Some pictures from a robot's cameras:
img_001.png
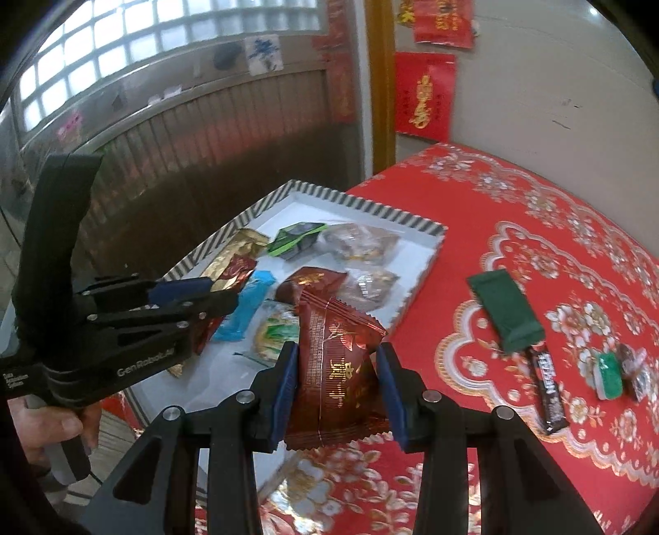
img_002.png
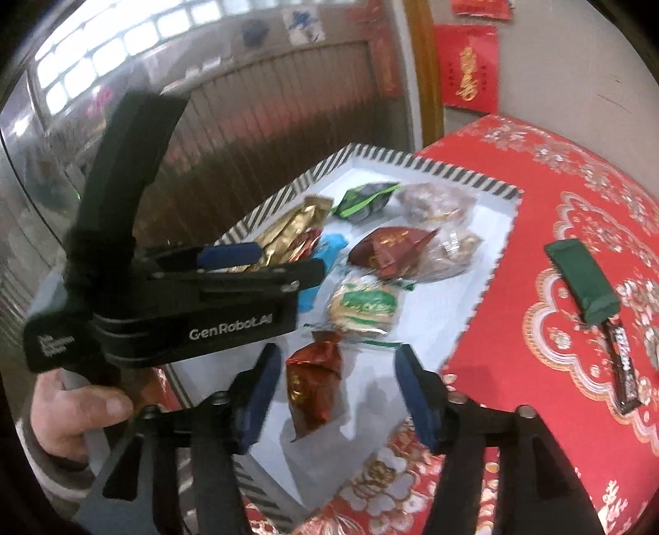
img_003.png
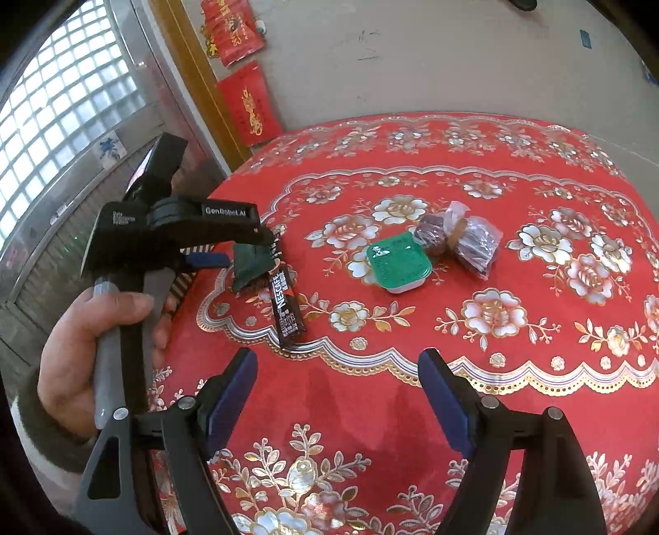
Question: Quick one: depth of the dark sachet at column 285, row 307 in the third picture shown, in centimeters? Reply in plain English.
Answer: About 20.2 centimeters.

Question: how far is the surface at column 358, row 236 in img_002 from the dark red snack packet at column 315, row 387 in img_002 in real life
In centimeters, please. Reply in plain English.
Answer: Straight line: 15.5 centimeters.

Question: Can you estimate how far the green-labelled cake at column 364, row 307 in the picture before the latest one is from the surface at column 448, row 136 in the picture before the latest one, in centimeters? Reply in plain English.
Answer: About 38.5 centimeters apart.

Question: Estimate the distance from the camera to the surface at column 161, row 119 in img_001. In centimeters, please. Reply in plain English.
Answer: That's 26.5 centimeters.

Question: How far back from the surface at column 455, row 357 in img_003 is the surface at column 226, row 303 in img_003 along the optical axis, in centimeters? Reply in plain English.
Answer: Estimated 9.4 centimeters.

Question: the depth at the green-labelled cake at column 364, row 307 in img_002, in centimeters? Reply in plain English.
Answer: I'd estimate 16.7 centimeters.

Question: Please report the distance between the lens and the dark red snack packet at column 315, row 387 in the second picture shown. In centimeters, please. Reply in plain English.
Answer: I'd estimate 13.2 centimeters.

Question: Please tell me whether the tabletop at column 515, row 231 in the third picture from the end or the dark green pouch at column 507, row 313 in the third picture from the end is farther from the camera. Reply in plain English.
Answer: It's the tabletop.

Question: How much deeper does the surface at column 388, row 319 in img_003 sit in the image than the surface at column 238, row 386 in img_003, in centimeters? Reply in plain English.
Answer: 9.3 centimeters farther.

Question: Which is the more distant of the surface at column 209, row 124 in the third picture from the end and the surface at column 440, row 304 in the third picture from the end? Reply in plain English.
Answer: The surface at column 209, row 124 in the third picture from the end is the farther one.

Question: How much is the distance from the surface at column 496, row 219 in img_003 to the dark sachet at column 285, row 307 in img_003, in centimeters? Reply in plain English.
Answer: About 21.9 centimeters, straight-line.

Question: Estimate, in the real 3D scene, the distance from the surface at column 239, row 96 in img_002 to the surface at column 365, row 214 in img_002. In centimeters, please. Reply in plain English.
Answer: 30.8 centimeters

